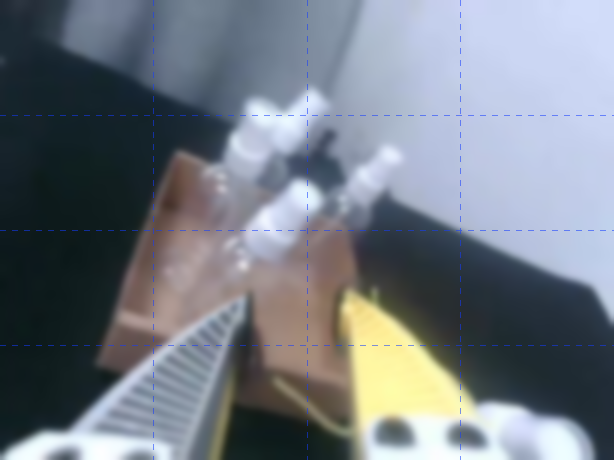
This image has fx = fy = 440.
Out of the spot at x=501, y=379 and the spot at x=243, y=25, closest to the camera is the spot at x=501, y=379.
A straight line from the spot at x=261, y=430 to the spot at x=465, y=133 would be 551 mm long.
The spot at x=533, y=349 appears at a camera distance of 511 mm.
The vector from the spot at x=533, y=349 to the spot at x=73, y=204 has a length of 505 mm.
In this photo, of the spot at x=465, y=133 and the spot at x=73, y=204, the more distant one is the spot at x=465, y=133.
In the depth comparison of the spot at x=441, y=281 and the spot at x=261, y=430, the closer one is the spot at x=261, y=430.
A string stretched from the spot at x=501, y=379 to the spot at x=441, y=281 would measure 118 mm.
